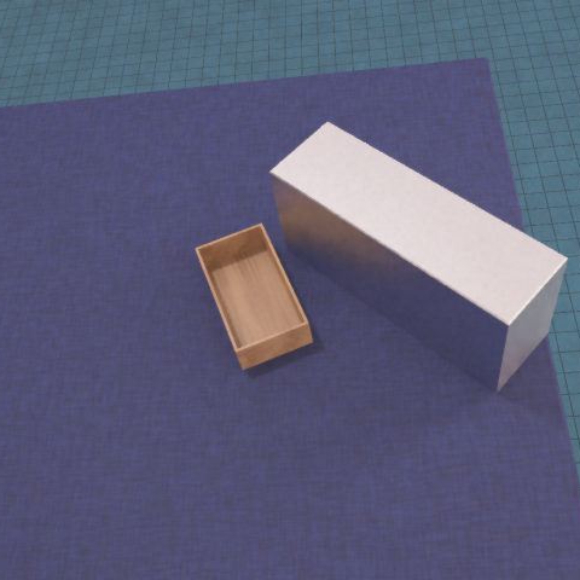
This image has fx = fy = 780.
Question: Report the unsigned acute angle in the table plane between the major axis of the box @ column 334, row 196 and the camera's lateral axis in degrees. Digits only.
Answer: 44

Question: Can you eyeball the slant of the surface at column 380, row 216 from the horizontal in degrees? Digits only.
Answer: 0

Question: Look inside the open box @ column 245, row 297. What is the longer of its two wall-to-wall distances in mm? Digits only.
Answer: 82

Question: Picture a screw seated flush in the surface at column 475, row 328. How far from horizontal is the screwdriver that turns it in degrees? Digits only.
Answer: 0

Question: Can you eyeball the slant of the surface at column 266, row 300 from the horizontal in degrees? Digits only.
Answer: 0

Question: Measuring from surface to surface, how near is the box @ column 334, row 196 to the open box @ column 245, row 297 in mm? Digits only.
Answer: 10

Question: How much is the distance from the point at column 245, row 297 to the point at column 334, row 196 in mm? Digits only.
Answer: 101

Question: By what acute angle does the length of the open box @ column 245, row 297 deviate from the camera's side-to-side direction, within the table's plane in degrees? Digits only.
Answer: 69

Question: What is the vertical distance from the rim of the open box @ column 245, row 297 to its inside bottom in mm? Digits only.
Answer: 21

